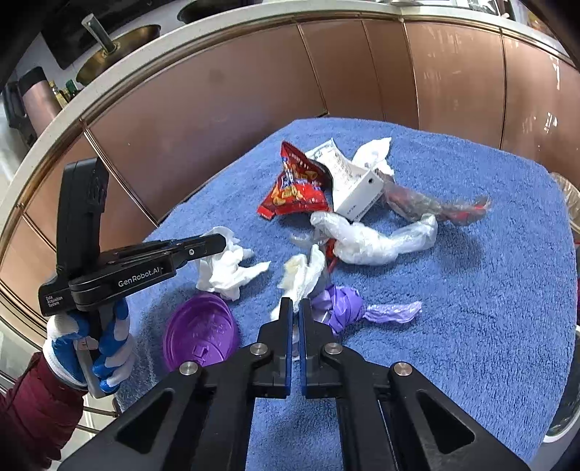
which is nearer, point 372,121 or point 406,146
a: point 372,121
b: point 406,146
b
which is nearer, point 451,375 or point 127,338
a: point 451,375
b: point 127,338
a
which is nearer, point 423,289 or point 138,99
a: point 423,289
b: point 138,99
a
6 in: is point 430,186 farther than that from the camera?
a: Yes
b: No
a
